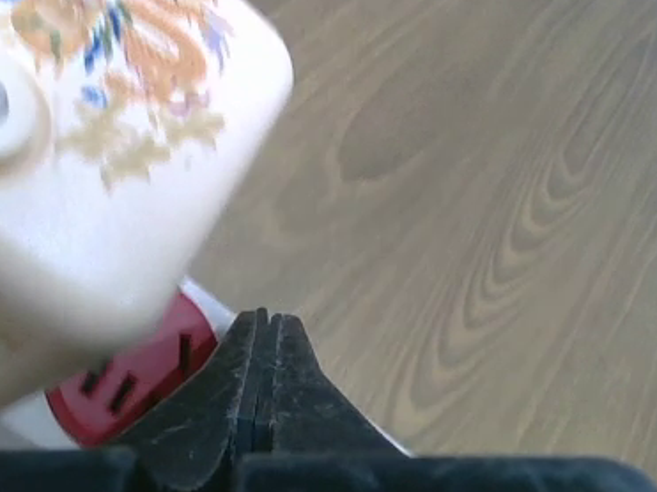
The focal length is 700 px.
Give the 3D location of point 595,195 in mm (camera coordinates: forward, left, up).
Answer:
(323, -122, 23)

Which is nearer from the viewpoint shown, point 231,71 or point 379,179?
point 231,71

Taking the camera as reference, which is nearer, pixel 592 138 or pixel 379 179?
pixel 379 179

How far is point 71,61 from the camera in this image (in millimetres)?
71

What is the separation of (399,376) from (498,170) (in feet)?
0.34

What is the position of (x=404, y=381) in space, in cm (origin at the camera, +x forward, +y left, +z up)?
(21.6, -2.3, -4.2)

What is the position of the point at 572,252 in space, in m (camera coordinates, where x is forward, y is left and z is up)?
(0.297, -0.103, -0.003)

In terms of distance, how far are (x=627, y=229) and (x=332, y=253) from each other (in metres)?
0.19

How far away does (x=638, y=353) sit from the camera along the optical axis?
310mm

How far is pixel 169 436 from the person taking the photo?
82 millimetres

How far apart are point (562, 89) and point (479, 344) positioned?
0.490 feet

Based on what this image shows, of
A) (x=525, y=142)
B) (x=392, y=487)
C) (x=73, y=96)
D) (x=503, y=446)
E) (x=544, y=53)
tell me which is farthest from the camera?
(x=544, y=53)

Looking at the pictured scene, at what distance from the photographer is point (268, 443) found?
0.08 m

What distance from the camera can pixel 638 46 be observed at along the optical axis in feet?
1.31

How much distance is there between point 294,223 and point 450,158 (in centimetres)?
8.3

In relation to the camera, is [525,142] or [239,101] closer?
[239,101]

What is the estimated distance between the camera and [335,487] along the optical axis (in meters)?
0.03

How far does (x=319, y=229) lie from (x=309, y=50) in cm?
6.2

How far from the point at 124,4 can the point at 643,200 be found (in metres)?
0.33

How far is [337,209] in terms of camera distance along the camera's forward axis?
0.22 m

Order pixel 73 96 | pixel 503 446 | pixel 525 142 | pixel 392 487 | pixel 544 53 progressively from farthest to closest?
pixel 544 53 > pixel 525 142 > pixel 503 446 > pixel 73 96 > pixel 392 487

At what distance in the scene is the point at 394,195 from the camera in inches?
9.29

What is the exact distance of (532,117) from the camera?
307 mm
